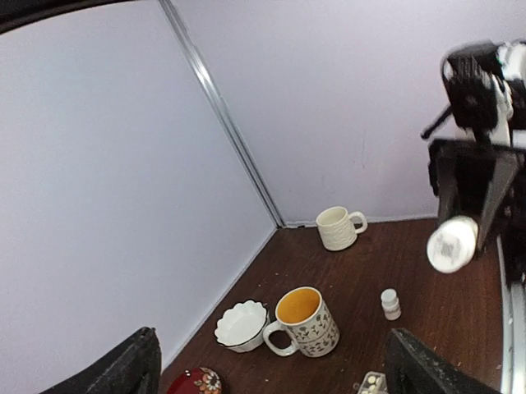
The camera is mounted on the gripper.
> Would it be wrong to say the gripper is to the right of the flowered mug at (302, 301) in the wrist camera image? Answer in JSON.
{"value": "yes"}
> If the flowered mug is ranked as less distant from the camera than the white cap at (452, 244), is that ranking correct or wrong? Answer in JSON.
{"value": "wrong"}
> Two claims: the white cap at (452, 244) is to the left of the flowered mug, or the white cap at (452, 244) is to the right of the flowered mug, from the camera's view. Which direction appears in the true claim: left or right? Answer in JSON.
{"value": "right"}
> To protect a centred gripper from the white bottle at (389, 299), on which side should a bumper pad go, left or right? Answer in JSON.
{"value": "right"}
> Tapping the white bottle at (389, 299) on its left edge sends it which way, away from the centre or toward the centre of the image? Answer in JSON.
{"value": "away from the centre"}
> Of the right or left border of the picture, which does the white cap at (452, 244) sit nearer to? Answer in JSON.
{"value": "right"}
